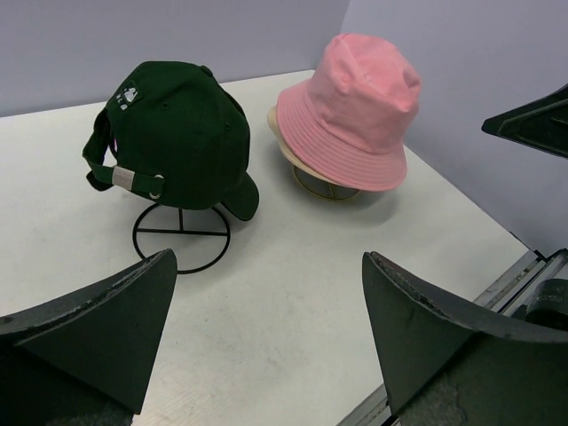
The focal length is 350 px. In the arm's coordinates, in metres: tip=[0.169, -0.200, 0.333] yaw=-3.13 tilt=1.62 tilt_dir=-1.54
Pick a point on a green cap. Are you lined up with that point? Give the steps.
Green cap: pixel (174, 130)
Going straight down, the gripper lands at: (212, 423)
Gap right in the image ≈ -0.084 m
Gap up in the image ≈ 0.196 m
Image right, in the arm's axes = (cos(yaw), sin(yaw)) = (cos(-3.13), sin(-3.13)) = (-1.000, -0.012)
Image up, in the arm's axes = (-sin(yaw), cos(yaw)) = (0.012, -1.000)
Move = gap right * image right + gap up * image up = -0.084 * (-1.000, -0.012) + 0.196 * (0.012, -1.000) = (0.086, -0.195) m
Target = tip + move = (0.169, -0.200) + (0.086, -0.195) = (0.255, -0.395) m
Distance to move = sqrt(0.086^2 + (-0.195)^2) = 0.213 m
Lined up (within 0.02 m)? 0.213 >= 0.02, so no
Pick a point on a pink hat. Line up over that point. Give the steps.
Pink hat: pixel (343, 120)
Going straight down, the gripper lands at: (212, 423)
Gap right in the image ≈ 0.122 m
Gap up in the image ≈ 0.362 m
Image right, in the arm's axes = (cos(yaw), sin(yaw)) = (cos(-3.13), sin(-3.13)) = (-1.000, -0.012)
Image up, in the arm's axes = (-sin(yaw), cos(yaw)) = (0.012, -1.000)
Move = gap right * image right + gap up * image up = 0.122 * (-1.000, -0.012) + 0.362 * (0.012, -1.000) = (-0.118, -0.363) m
Target = tip + move = (0.169, -0.200) + (-0.118, -0.363) = (0.051, -0.563) m
Distance to move = sqrt((-0.118)^2 + (-0.363)^2) = 0.382 m
Lined up to begin with (within 0.02 m)? 0.382 >= 0.02, so no
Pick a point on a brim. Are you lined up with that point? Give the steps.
Brim: pixel (350, 166)
Going straight down, the gripper lands at: (212, 423)
Gap right in the image ≈ 0.149 m
Gap up in the image ≈ 0.331 m
Image right, in the arm's axes = (cos(yaw), sin(yaw)) = (cos(-3.13), sin(-3.13)) = (-1.000, -0.012)
Image up, in the arm's axes = (-sin(yaw), cos(yaw)) = (0.012, -1.000)
Move = gap right * image right + gap up * image up = 0.149 * (-1.000, -0.012) + 0.331 * (0.012, -1.000) = (-0.145, -0.333) m
Target = tip + move = (0.169, -0.200) + (-0.145, -0.333) = (0.024, -0.533) m
Distance to move = sqrt((-0.145)^2 + (-0.333)^2) = 0.363 m
Lined up (within 0.02 m)? 0.363 >= 0.02, so no
